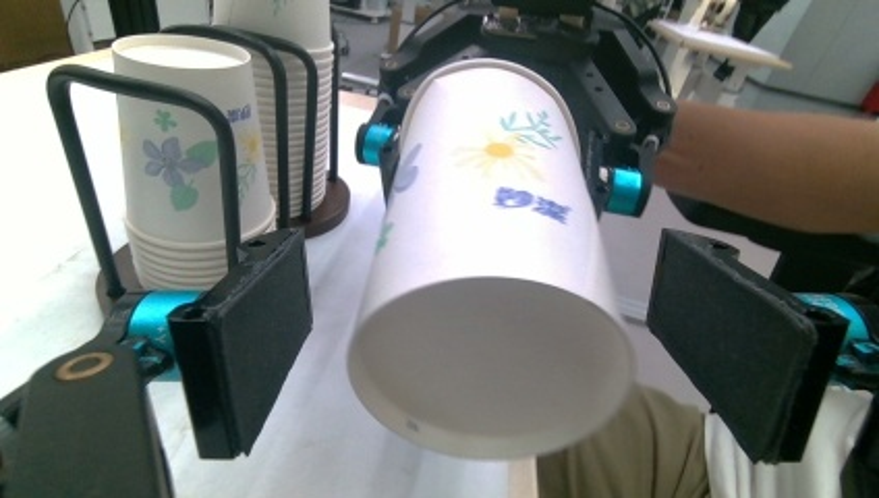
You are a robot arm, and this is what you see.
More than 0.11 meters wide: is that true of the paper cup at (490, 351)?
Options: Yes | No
No

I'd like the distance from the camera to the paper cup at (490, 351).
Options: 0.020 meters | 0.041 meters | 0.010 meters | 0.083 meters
0.083 meters

